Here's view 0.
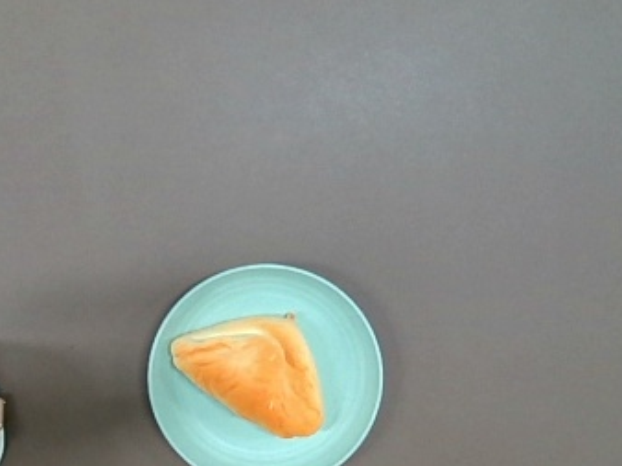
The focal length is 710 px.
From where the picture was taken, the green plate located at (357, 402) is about 612 millimeters away.
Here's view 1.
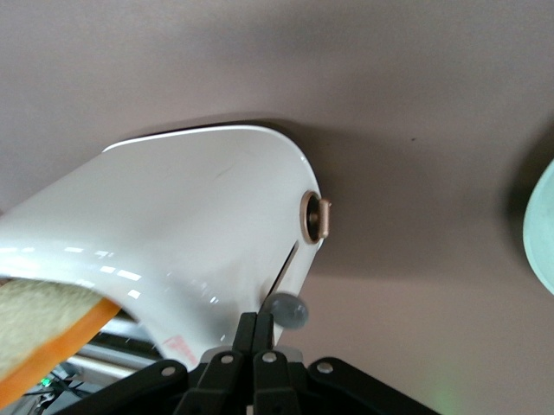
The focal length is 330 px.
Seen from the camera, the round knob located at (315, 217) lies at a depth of 243 millimeters.
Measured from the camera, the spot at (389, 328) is 349 millimeters away.
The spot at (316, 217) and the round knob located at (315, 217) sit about 1 millimeter from each other.
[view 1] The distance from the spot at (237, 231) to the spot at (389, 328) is 249 millimeters.
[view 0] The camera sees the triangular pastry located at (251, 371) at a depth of 569 millimeters.
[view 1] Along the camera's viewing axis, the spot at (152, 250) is 152 millimeters out.
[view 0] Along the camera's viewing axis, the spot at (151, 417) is 613 millimeters out.
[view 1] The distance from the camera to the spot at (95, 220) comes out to 177 millimeters.
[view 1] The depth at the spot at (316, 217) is 244 millimeters.
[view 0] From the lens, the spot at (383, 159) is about 611 millimeters away.
